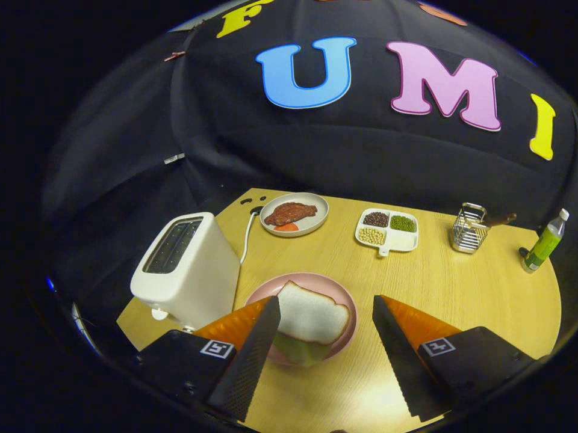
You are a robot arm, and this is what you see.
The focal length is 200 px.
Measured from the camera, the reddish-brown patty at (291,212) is 22.3 inches away.
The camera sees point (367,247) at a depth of 16.6 inches.
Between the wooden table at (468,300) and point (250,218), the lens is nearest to the wooden table at (468,300).
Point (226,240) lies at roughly 15.3 inches from the camera.
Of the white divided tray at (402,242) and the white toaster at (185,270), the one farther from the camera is the white divided tray.
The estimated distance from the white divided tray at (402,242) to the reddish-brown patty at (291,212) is 12.4 inches.
